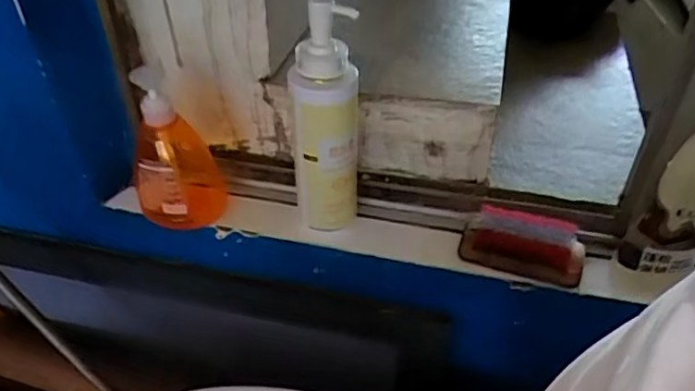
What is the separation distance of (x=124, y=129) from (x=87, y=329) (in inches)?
12.28

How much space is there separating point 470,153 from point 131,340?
0.517 meters

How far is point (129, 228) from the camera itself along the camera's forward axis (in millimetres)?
669

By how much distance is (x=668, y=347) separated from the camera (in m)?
0.215

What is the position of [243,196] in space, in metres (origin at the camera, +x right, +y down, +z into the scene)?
(-0.120, 0.001, 0.673)

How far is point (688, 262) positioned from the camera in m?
0.524

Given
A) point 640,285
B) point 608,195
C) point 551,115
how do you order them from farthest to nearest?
point 551,115, point 608,195, point 640,285

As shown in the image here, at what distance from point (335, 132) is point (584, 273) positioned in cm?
27.7

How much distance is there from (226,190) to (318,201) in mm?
143

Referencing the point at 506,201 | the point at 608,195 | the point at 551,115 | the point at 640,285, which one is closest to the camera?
the point at 640,285

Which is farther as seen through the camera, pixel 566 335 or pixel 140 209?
pixel 140 209

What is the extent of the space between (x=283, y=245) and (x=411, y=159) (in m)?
0.179

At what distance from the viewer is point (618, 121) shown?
3.325ft

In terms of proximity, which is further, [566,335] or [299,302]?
[299,302]

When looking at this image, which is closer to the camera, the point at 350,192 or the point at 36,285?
the point at 350,192

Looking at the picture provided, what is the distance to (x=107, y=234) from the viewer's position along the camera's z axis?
2.279 feet

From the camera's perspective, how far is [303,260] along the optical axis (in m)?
0.624

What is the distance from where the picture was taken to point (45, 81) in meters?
0.562

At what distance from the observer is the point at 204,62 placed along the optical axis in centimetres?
64.3

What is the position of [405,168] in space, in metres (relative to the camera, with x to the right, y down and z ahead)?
(0.067, -0.031, 0.682)

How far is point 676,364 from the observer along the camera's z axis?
0.215 meters

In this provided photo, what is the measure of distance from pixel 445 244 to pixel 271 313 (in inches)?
8.44

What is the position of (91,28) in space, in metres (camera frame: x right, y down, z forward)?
(-0.258, -0.168, 0.581)
